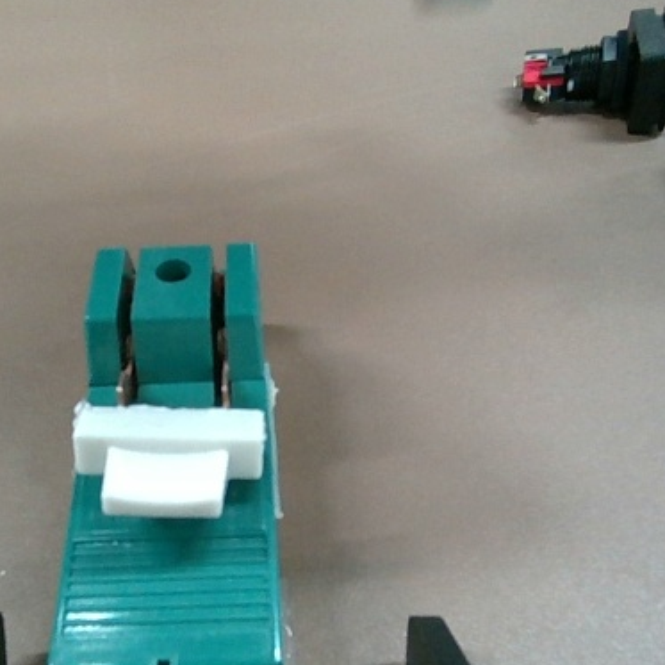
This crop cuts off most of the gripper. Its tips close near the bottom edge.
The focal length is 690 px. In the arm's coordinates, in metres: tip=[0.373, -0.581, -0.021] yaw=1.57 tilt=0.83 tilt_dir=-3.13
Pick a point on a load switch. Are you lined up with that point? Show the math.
Load switch: pixel (175, 496)
Where the gripper would land if lowered vertically: (204, 655)
Offset right in the picture ≈ -0.001 m
Offset up in the picture ≈ 0.011 m
Picture right, in the arm's axes = (cos(yaw), sin(yaw)) = (cos(1.57), sin(1.57)) = (0.001, 1.000)
Picture up, in the arm's axes = (-sin(yaw), cos(yaw)) = (-1.000, 0.001)
Move = offset right × picture right + offset up × picture up = -0.001 × (0.001, 1.000) + 0.011 × (-1.000, 0.001) = (-0.011, -0.001) m
New position = tip + move = (0.373, -0.581) + (-0.011, -0.001) = (0.362, -0.582) m
Length of the move = √((-0.011)² + (-0.001)²) = 0.011 m
Lined up (within 0.02 m)? 0.011 < 0.02, so yes
